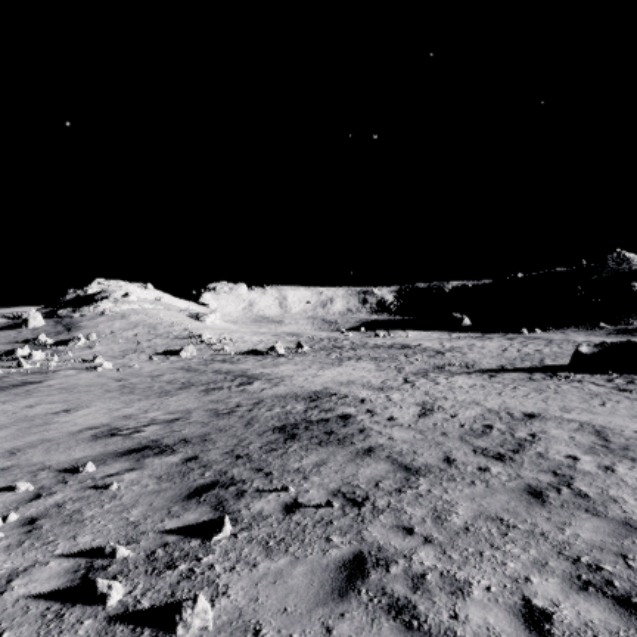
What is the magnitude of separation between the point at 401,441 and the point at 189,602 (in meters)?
8.28

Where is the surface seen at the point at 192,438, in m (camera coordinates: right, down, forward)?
(-3.54, 3.34, 13.57)

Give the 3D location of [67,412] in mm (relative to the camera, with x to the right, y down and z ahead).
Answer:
(-9905, 3651, 18901)

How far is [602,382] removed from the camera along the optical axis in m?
23.7

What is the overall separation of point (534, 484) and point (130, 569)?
6.76 m

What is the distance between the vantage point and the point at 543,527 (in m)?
6.96

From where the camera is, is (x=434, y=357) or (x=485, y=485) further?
(x=434, y=357)

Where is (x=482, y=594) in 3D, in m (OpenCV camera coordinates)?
(1.72, 2.88, 5.27)

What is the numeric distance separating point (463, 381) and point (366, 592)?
22187 mm

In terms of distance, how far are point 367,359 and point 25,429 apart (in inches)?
1283

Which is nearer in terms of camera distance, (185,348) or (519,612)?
(519,612)

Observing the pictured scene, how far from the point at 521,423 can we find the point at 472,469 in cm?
535

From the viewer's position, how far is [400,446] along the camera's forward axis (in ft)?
39.5

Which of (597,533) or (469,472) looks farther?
(469,472)

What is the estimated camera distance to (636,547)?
20.5ft

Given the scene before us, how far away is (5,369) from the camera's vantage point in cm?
4351

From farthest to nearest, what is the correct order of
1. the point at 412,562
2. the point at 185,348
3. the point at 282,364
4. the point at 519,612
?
the point at 185,348, the point at 282,364, the point at 412,562, the point at 519,612

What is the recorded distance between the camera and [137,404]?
20498 mm

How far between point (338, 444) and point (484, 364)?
29.2 meters

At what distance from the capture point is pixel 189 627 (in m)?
4.81

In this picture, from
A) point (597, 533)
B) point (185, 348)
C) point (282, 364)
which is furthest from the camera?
point (185, 348)

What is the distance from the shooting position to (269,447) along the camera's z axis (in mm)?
12257

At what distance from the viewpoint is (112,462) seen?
36.9ft
